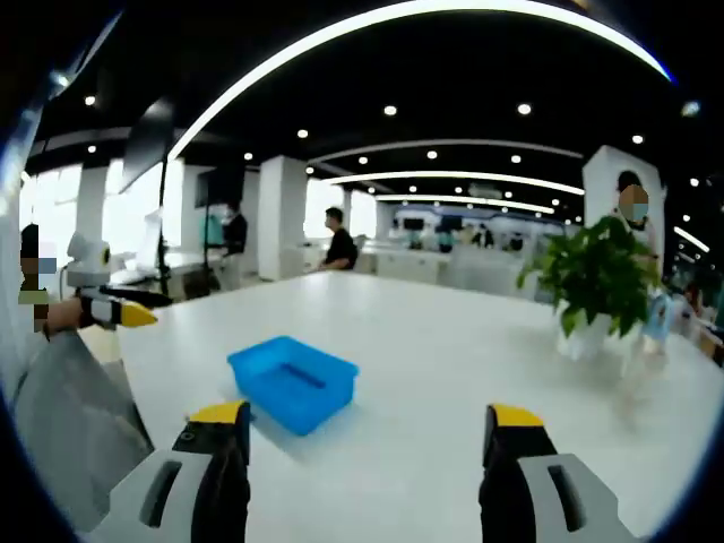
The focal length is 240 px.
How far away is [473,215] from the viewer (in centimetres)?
456.4

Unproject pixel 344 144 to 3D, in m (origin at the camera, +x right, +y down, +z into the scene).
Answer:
(-0.354, -2.385, 3.452)

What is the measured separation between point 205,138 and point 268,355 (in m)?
4.00

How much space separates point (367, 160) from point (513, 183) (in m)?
3.14

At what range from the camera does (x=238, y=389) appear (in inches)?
12.10

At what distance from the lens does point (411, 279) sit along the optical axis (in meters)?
2.74

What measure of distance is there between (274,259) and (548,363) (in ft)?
12.78

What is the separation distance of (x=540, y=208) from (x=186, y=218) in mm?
6695

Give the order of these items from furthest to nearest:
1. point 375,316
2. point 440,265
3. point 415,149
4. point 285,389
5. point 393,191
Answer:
point 393,191, point 415,149, point 440,265, point 375,316, point 285,389

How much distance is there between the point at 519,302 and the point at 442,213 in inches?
173.31

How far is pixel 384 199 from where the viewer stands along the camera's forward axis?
16.072 feet

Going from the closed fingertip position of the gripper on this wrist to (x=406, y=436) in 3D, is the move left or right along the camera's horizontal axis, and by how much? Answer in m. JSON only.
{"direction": "right", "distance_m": 0.046}

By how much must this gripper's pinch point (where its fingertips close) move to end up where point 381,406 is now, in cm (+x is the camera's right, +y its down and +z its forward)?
(1.8, 10.5, 18.3)

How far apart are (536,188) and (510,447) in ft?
18.46

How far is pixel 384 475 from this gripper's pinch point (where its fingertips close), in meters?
0.15

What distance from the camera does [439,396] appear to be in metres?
0.33

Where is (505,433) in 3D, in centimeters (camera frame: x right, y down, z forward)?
(7.4, 7.8, 9.5)

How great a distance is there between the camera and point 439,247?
4.83m

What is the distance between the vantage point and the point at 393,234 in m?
4.97

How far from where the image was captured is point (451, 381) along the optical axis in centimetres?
36.9

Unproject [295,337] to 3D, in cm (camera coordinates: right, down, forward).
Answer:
(-15.7, 11.1, 51.5)

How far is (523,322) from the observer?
0.65 metres

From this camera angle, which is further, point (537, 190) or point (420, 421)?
point (537, 190)

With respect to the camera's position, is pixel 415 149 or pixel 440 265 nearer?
pixel 440 265

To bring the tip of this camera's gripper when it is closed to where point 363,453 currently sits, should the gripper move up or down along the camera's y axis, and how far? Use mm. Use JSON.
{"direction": "down", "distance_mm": 124}

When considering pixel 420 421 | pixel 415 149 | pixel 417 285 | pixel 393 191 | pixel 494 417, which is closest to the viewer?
pixel 494 417
